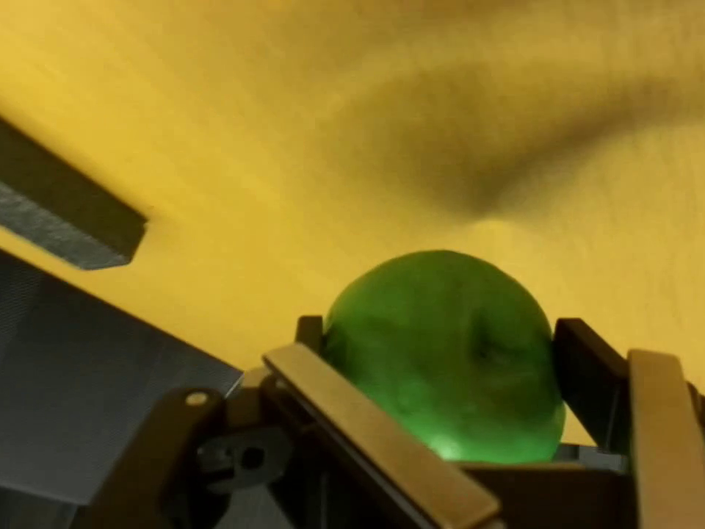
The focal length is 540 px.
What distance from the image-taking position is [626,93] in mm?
162

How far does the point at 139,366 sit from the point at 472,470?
762 millimetres

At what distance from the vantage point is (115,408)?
0.75 metres

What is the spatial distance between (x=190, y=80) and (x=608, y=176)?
0.509ft

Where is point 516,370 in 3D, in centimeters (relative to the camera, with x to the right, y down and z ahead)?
(4.4, 2.8, 14.5)

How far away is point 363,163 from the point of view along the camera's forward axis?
21.9 cm

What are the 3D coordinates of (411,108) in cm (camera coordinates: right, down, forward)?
(2.0, -5.3, 18.5)

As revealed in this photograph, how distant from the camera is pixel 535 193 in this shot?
21.3 centimetres

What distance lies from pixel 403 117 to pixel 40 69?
0.14 metres

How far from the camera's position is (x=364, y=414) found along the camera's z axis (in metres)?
0.10

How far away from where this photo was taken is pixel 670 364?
12.5cm

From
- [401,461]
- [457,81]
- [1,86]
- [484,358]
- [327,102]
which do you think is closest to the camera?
[401,461]

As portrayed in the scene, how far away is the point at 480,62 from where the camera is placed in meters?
0.16

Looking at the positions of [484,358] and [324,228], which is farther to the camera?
[324,228]

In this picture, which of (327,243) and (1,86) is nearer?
(1,86)

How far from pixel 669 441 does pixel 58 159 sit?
0.905ft

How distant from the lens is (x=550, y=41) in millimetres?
151

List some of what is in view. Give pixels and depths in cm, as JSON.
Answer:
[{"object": "dark bar", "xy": [15, 175], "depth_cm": 24.7}, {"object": "round green fruit", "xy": [434, 353], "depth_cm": 13.6}]
